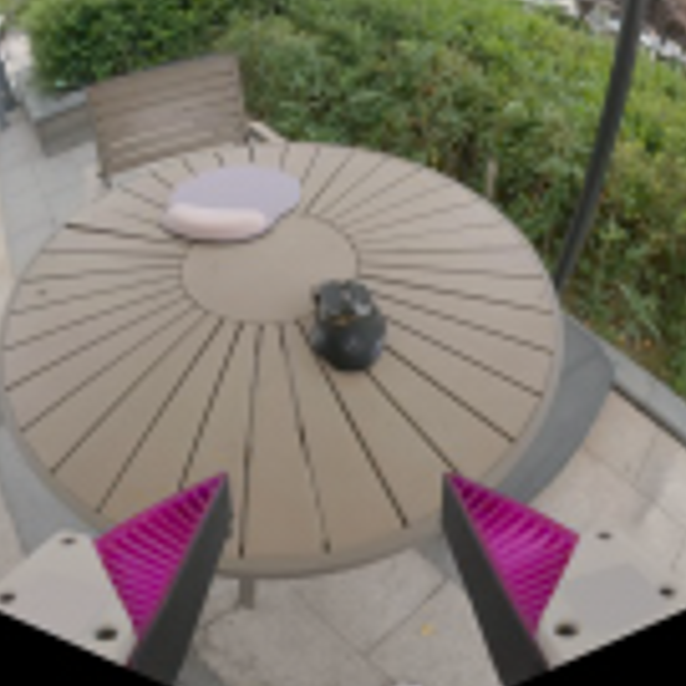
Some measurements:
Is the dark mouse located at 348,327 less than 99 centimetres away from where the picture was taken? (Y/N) Y
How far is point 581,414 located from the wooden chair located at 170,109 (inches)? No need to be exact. About 65 inches.
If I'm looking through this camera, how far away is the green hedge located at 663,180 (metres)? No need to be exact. About 1.29 metres from the camera.
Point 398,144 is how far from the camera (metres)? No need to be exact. About 2.11 metres from the camera.
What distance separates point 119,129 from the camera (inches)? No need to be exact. The depth is 43 inches.
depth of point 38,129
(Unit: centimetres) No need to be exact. The camera is 239 centimetres from point 38,129.
